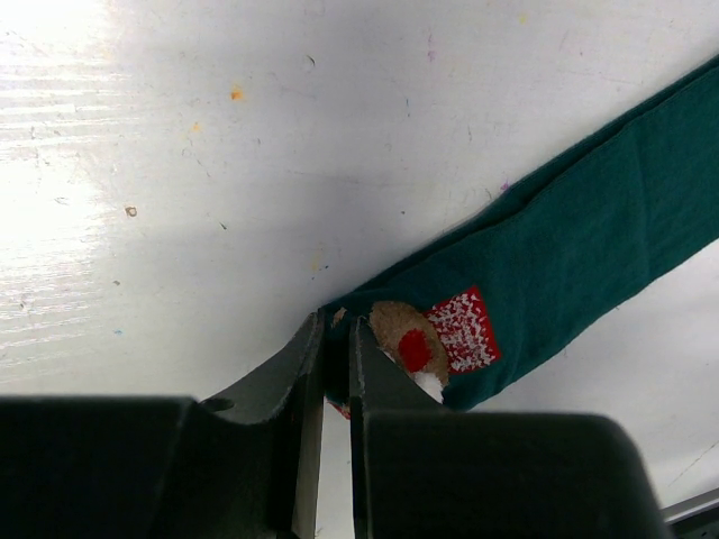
What's the depth of the spot at pixel column 94, row 343 in this frame?
(A) 136 mm
(B) 585 mm
(C) 1215 mm
(D) 282 mm
-> A
What's the z-distance of the spot at pixel column 354, row 244 from the camera?
(A) 150 mm
(B) 270 mm
(C) 868 mm
(D) 484 mm
-> A
Between the spot at pixel column 551, row 142 and the spot at pixel column 491, row 43, what's closest to the camera?
(A) the spot at pixel column 491, row 43
(B) the spot at pixel column 551, row 142
-> A
Given 260 mm, is the spot at pixel column 211, row 104 nearer the camera than that?
(A) Yes
(B) No
-> A
What distance separates the spot at pixel column 384, row 180 from the camera?
(A) 69 mm
(B) 143 mm
-> B
How far is the spot at pixel column 551, row 142 from the spot at pixel column 211, row 104?
(A) 238 mm
(B) 117 mm
-> B
